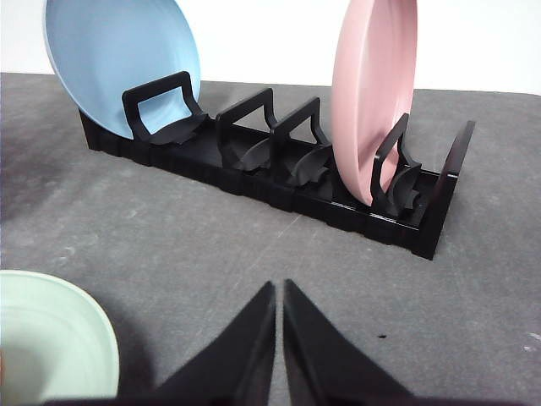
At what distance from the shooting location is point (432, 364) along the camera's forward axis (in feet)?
0.770

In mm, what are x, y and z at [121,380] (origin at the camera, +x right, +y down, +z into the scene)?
(-90, 103, 222)

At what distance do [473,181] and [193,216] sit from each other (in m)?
0.302

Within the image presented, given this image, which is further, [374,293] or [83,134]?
[83,134]

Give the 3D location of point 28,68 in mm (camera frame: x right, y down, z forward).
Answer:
(-465, -248, 715)

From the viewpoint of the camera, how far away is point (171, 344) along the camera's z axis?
242 millimetres

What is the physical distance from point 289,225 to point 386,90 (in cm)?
17.1

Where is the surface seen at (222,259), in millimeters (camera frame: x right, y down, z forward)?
(-44, 46, 308)

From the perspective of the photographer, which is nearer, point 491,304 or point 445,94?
point 491,304

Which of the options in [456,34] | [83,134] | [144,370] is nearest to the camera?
[144,370]

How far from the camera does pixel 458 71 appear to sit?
26.03 inches

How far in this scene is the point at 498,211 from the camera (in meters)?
0.374

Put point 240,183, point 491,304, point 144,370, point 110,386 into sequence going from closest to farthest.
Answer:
point 110,386 < point 144,370 < point 491,304 < point 240,183

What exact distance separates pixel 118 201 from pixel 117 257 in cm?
8.3

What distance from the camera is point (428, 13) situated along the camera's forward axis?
61.4cm

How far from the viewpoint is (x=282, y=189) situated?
357mm

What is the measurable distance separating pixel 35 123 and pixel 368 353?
51.3 cm

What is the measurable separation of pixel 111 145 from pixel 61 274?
196 millimetres

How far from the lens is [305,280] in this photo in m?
0.291

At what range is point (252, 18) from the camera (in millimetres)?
639

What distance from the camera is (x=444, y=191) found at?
0.283 meters

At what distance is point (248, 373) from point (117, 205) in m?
0.328

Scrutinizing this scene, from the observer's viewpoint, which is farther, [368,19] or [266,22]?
[266,22]
